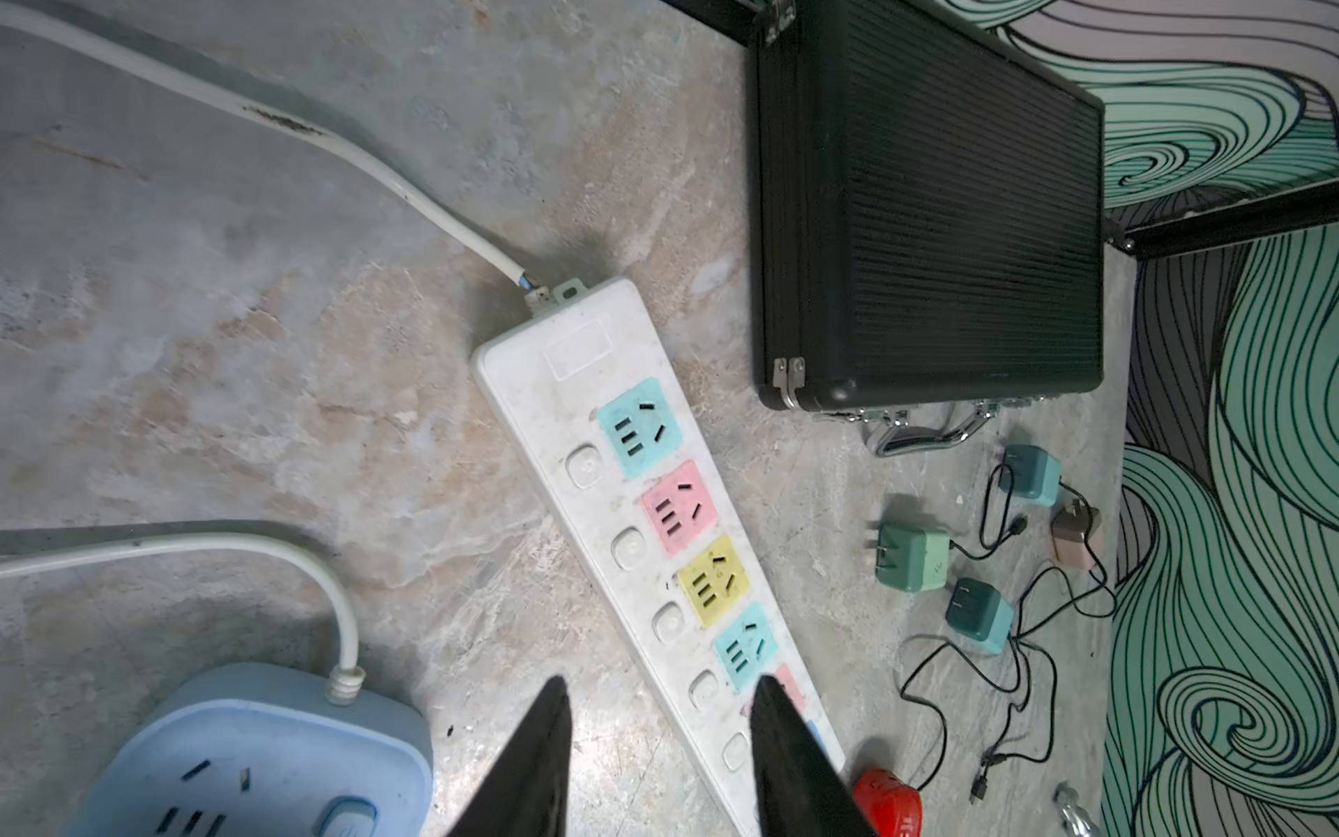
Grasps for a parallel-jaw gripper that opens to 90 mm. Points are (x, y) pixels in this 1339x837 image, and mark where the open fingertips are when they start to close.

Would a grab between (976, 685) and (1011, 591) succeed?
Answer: No

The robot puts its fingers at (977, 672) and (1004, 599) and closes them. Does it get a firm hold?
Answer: No

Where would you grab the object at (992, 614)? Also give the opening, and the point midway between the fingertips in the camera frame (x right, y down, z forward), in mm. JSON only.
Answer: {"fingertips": [[956, 653], [984, 577]], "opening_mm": 65, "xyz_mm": [256, 144, 387]}

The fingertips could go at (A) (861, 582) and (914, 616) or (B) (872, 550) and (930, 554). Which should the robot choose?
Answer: B

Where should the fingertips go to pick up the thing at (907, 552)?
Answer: [[893, 591], [904, 513]]

